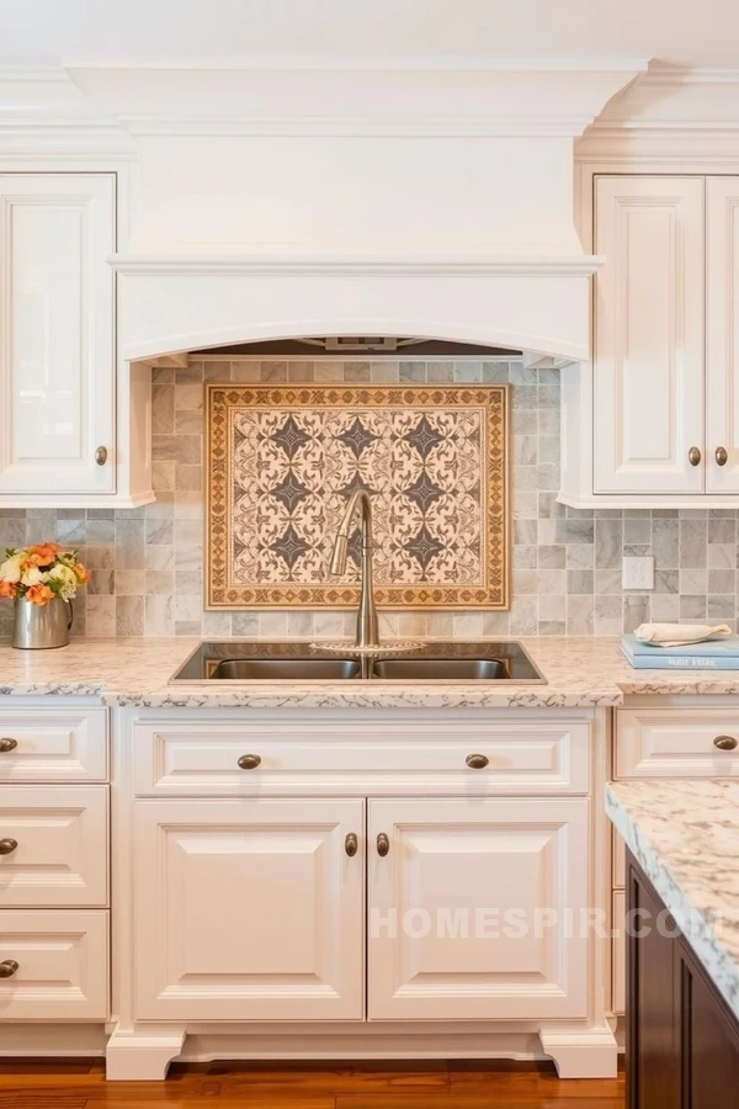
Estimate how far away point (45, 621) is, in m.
2.916
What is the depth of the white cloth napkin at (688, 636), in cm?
272.5
